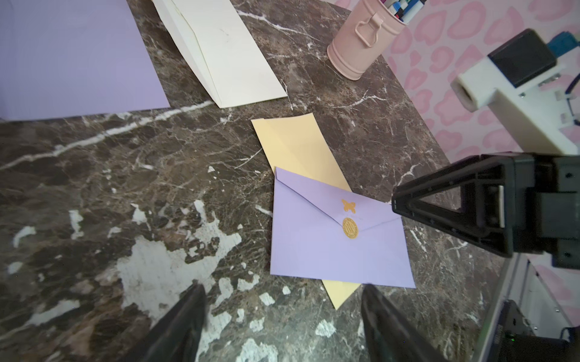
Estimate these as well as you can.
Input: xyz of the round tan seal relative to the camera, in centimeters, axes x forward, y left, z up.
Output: (26.2, -8.5, -5.5)
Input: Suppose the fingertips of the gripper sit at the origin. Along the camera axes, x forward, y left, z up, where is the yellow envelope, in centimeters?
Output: (17.7, -1.5, 9.3)
